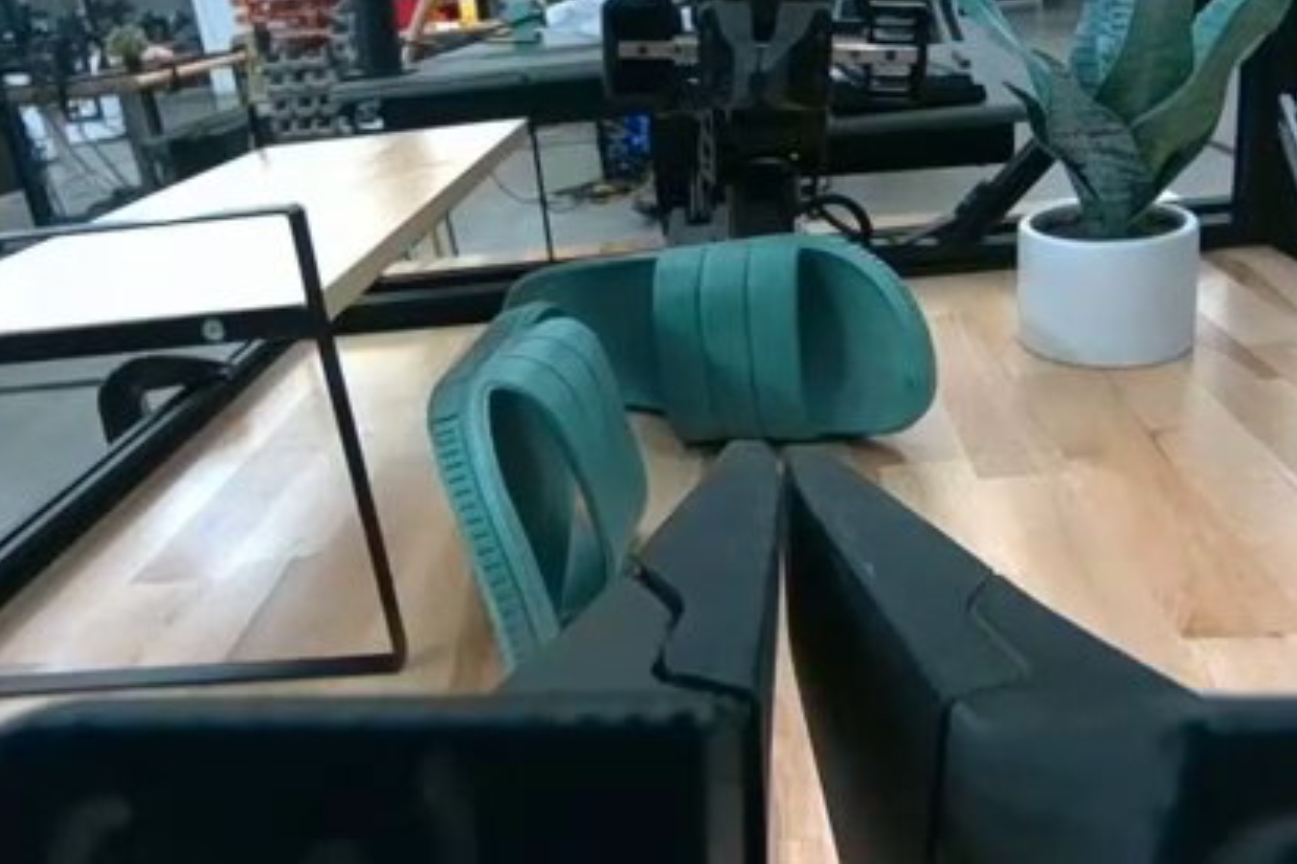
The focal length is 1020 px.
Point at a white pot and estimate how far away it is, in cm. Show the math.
Position in the image: (1103, 287)
Edge pixels: (1019, 285), (1194, 285)
Apparent size = 1194 - 1019 = 175 px
Real size ≈ 8.8 cm
Distance = focal length * real size / apparent size = 1020 * 8.8 / 175 = 51.3 cm
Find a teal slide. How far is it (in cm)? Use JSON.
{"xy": [761, 331], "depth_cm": 44.3}
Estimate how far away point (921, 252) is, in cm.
69.2
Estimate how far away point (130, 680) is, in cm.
36.5
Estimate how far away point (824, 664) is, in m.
0.083
